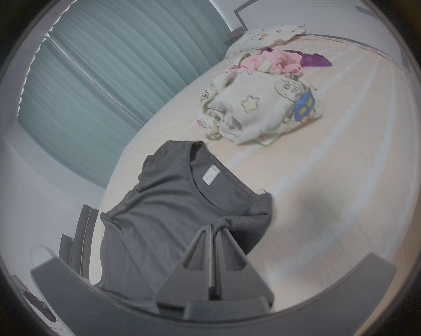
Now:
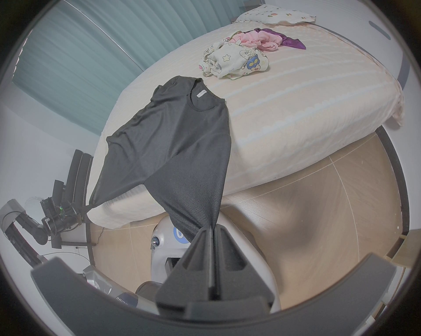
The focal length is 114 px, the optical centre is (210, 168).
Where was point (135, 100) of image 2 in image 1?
[129, 168]
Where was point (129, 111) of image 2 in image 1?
[122, 185]
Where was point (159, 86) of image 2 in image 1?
[148, 156]
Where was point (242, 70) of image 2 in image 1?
[284, 125]
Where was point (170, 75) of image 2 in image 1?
[163, 136]
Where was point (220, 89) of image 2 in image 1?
[249, 173]
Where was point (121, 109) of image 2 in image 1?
[118, 176]
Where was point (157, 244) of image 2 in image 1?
out of view
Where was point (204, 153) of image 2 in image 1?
out of view
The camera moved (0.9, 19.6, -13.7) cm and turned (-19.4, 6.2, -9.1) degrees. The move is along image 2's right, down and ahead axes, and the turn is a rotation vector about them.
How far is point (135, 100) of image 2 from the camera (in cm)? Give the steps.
Same point in image 1: (129, 168)
Lens distortion: too large to triangulate
Depth by eye ≈ 57.4 cm
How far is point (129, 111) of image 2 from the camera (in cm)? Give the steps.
Same point in image 1: (122, 185)
Lens distortion: too large to triangulate
Depth by eye ≈ 54.9 cm
